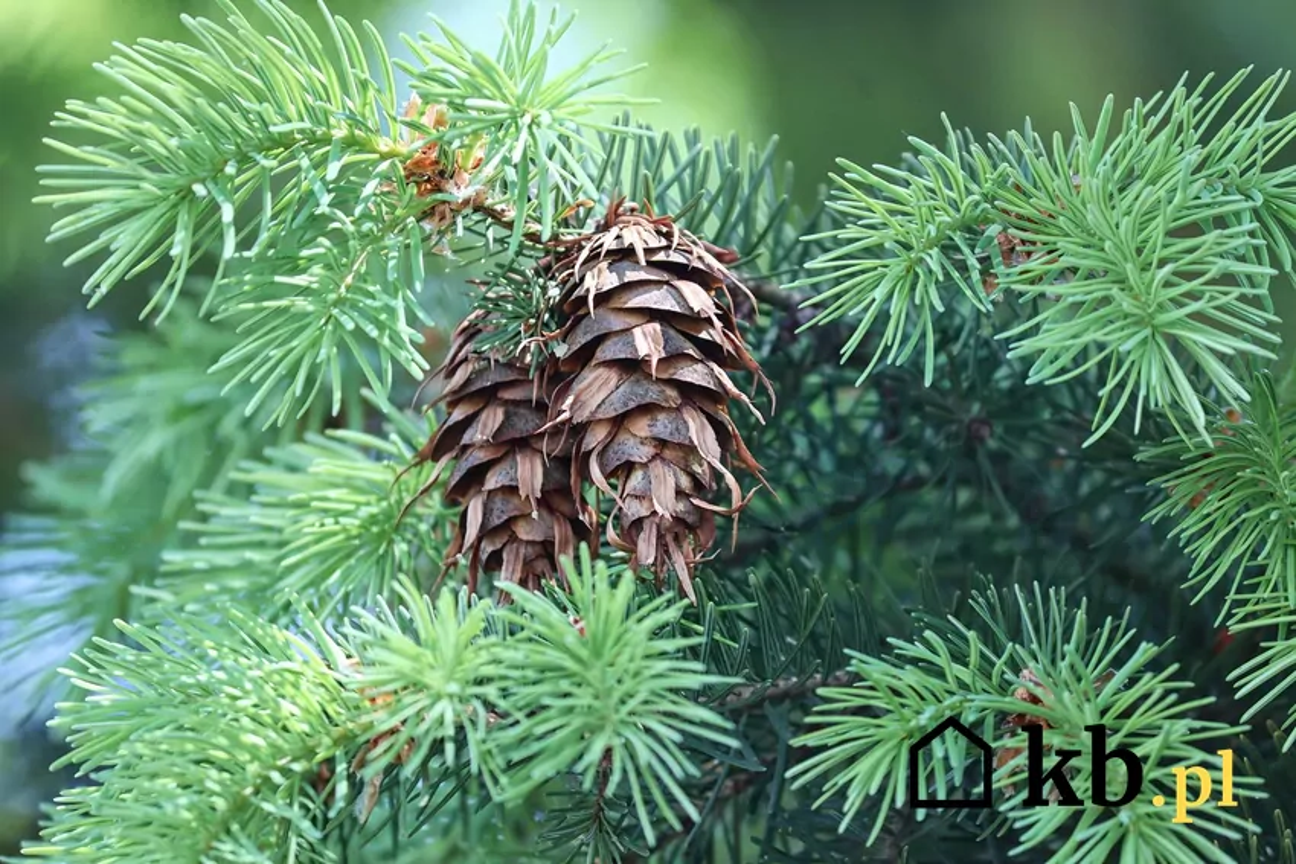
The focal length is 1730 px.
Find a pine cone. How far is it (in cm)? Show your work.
Position in the image: (651, 384)
Edge pixels: (633, 211), (694, 601)
Span in the image = √((694 - 633)² + (601 - 211)²) = 395 px
Actual span ≈ 6.8 cm
Distance = focal length × actual span / span in the image = 1730 × 6.8 / 395 = 29.8 cm
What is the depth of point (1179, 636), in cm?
35.8
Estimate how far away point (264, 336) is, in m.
0.295
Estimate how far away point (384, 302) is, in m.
0.289
